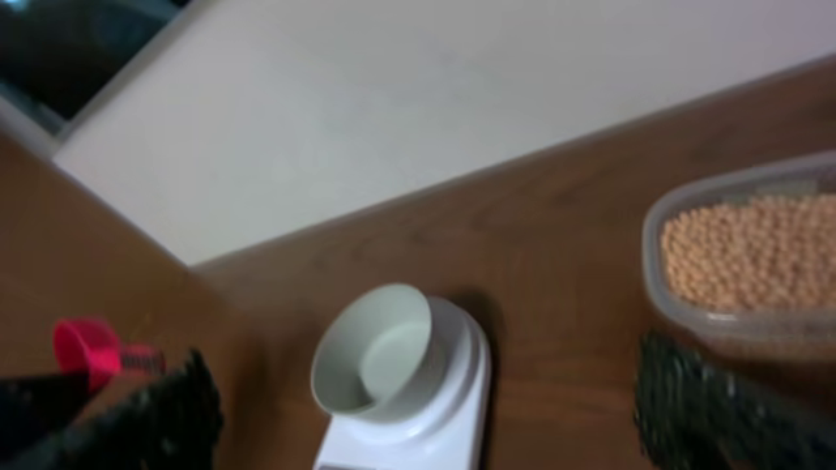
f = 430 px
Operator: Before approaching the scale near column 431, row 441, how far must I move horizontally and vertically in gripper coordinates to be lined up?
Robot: right 1.3cm, down 21.2cm
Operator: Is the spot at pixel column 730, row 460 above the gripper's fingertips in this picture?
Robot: no
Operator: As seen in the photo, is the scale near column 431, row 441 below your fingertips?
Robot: yes
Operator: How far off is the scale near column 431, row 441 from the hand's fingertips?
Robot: 26.5cm
